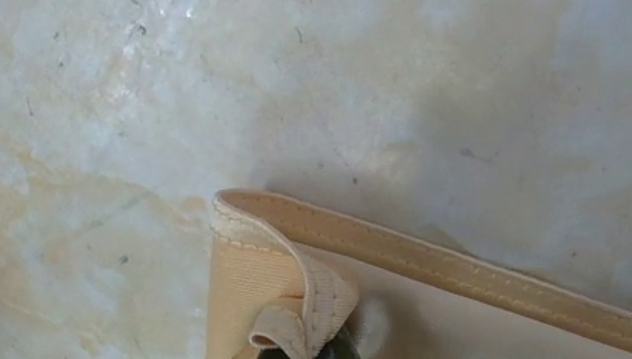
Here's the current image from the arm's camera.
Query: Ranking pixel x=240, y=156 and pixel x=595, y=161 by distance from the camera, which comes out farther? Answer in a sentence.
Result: It's pixel x=240, y=156.
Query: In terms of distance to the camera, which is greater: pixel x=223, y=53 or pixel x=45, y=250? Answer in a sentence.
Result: The farther one is pixel x=45, y=250.
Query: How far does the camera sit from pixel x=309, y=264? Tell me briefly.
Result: Depth: 13.8 cm.
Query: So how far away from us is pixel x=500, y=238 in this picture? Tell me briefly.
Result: 14.1 cm.
